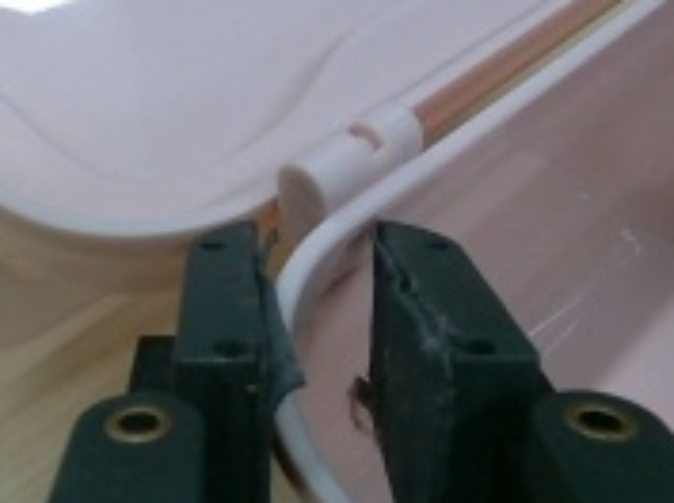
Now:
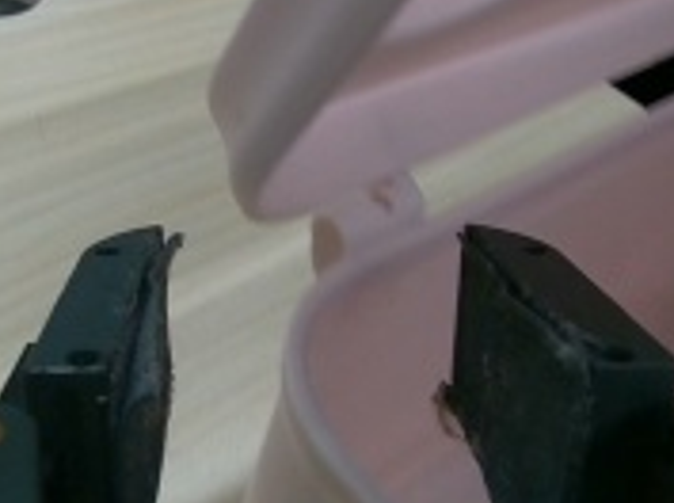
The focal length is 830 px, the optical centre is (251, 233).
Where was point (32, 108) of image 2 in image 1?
out of view
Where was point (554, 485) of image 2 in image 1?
on the gripper
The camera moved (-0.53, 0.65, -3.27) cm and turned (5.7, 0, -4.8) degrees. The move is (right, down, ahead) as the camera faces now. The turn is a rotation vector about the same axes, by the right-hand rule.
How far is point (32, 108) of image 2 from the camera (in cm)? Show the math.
Match in image 1: out of view, so can't triangulate
Depth by eye ≈ 34.5 cm
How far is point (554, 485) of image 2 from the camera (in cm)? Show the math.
Match in image 1: it moves with the camera, so can't triangulate
Depth by eye ≈ 7.7 cm
